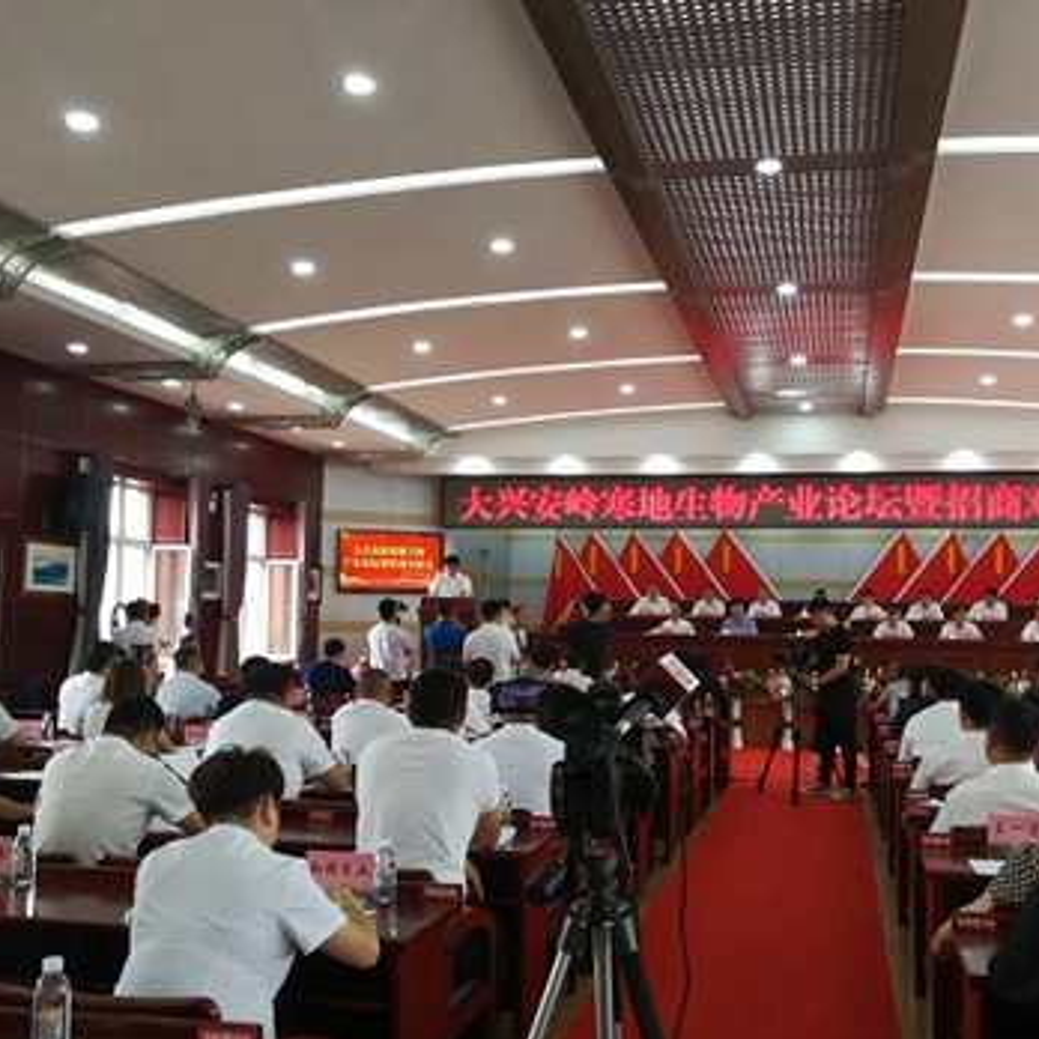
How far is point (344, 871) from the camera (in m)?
3.08
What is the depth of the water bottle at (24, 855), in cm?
319.4
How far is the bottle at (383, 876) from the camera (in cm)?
307.6
